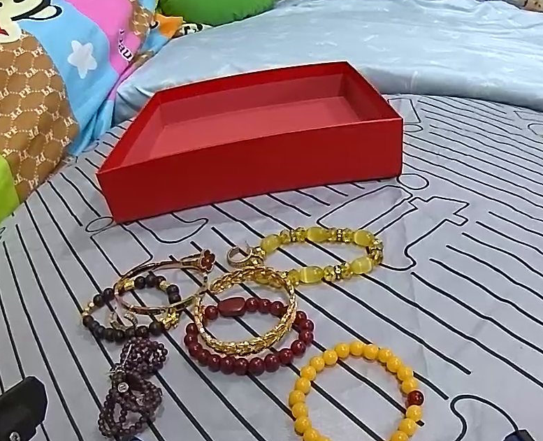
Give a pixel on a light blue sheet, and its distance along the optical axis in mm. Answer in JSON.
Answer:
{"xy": [532, 59], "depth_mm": 572}

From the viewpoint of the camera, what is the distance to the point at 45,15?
1.764ft

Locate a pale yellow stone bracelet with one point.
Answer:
(323, 238)

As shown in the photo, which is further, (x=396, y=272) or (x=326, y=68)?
(x=326, y=68)

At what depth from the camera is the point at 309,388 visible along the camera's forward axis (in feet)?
0.620

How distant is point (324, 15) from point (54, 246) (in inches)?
34.57

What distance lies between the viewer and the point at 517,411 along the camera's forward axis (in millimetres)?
158

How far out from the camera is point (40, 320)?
0.269 meters

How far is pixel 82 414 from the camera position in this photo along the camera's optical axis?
19.8cm

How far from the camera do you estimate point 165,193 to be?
13.33 inches

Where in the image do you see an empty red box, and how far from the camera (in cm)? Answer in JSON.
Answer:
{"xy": [252, 172], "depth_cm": 33.0}

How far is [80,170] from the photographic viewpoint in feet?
1.579

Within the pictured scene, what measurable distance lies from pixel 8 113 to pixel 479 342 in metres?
0.554

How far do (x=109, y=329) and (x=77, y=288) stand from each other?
0.067 m

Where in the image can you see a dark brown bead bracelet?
(99,329)

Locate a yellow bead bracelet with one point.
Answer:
[303,409]

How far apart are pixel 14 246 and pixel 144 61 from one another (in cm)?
51.8

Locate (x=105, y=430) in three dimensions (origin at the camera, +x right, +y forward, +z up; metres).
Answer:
(-0.085, 0.184, -0.097)

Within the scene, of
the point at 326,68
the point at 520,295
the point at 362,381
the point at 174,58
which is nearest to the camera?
the point at 362,381

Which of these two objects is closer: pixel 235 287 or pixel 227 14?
pixel 235 287

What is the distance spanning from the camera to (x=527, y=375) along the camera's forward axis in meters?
0.172

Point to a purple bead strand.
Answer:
(131, 391)

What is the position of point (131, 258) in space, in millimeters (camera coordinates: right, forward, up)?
(-103, 306, -24)
